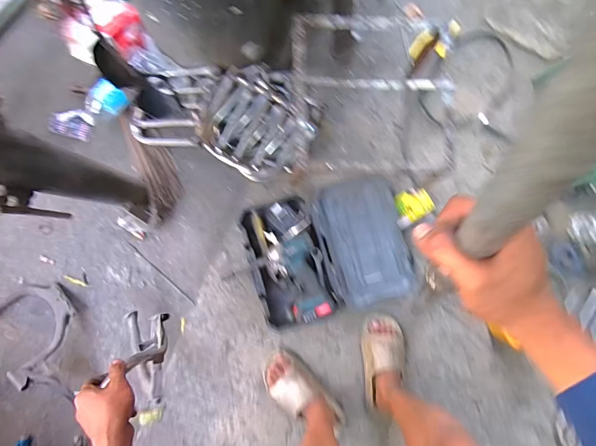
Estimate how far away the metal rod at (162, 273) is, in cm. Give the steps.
Edges: (122, 238), (195, 304)
True size: about 29.5 cm
Size in the image = sqrt((195 - 122)^2 + (304 - 238)^2) = 98 px
Focal length: about 360 px
Depth = focal length * true size / size in the image = 360 * 29.5 / 98 = 108.4 cm
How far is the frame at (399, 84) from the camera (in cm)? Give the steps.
Edges: (420, 16), (420, 185)
True size: about 39.8 cm
Size in the image = 185 - 16 = 169 px
Depth = focal length * true size / size in the image = 360 * 39.8 / 169 = 84.8 cm
